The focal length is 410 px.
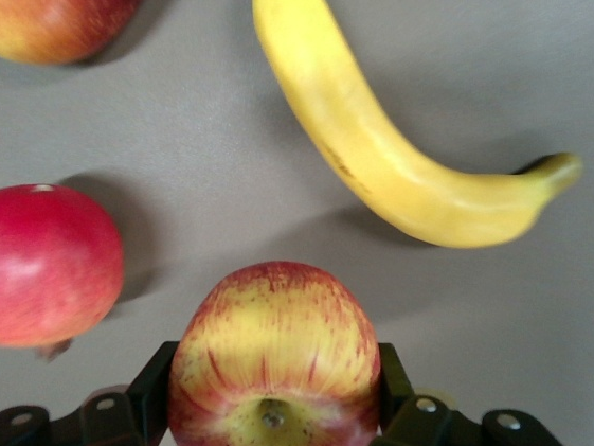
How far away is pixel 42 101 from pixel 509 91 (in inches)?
9.95

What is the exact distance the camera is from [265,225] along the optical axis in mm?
236

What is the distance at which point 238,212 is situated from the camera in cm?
23.5

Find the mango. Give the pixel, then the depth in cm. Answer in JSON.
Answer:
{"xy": [52, 5], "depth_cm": 16.9}

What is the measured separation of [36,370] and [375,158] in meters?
0.248

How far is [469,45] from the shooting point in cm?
21.1

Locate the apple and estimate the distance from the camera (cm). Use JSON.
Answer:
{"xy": [274, 367], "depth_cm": 11.9}

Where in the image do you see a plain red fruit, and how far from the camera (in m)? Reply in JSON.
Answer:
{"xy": [37, 265], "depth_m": 0.173}

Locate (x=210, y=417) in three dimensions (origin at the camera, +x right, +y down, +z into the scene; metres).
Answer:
(-0.026, 0.058, 0.123)

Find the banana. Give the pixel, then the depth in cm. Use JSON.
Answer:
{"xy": [384, 138], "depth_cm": 18.5}

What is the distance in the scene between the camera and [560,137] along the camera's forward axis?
0.221m

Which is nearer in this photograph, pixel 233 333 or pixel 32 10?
pixel 233 333

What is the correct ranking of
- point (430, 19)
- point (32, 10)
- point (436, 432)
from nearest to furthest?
point (436, 432), point (32, 10), point (430, 19)

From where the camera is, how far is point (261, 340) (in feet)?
0.396

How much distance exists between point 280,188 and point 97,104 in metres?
0.109

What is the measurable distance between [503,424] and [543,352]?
0.606 ft

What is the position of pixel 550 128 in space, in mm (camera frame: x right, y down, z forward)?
(138, -52, 220)

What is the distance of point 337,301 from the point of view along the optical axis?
13.5cm

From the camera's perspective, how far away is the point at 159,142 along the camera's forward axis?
8.92 inches

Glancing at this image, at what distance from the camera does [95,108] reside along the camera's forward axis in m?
0.223

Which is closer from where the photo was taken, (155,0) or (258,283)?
(258,283)
